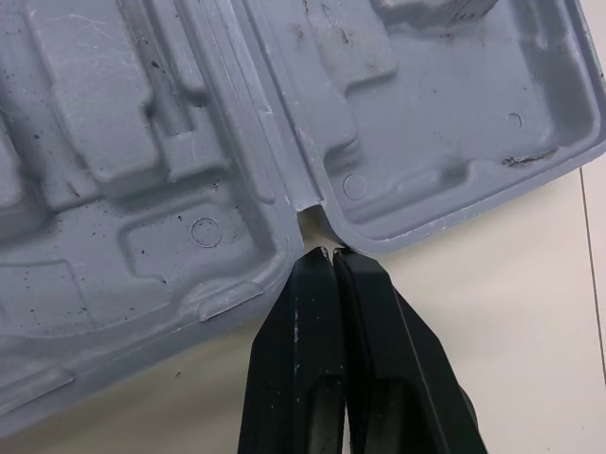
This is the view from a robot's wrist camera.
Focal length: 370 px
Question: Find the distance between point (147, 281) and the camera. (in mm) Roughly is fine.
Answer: 94

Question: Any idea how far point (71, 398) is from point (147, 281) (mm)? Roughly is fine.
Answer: 30

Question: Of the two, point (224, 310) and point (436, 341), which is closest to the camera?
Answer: point (436, 341)

